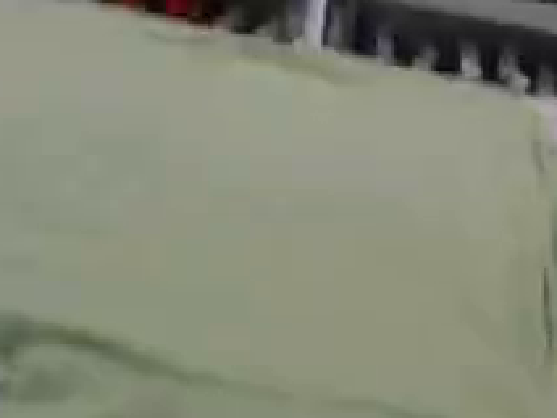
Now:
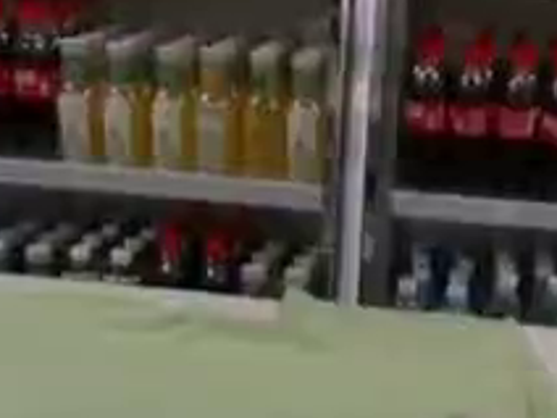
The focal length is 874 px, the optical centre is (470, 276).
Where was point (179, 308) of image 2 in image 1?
[166, 38]
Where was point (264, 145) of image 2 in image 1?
out of view
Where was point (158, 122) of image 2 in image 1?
out of view
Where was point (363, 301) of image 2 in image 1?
hidden
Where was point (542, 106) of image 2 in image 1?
out of view
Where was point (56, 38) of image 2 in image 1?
out of view
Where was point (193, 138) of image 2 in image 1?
out of view
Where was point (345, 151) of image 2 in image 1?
out of view
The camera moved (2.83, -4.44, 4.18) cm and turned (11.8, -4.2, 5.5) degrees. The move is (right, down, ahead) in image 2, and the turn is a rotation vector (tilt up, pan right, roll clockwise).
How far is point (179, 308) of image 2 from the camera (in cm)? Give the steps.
Same point in image 1: (166, 38)
Lens distortion: small
Without the rotation = (166, 38) rotated by (-11.8, 4.2, -5.5) degrees = (232, 252)
Disparity in y = 252 - 308 = -56 px
Pixels from centre = 252 - 276 = -24 px
Depth = (focal length · move down - pixels from centre · move ahead) / disparity = (874 · (-4.44) - (-24) · 4.18) / (-56) = (-3880.56 - (-100.32)) / (-56) = -3780.24 / (-56) = 67.5 cm
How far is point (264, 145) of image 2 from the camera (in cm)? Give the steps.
Same point in image 1: out of view, so can't triangulate
Depth ≈ 139.7 cm
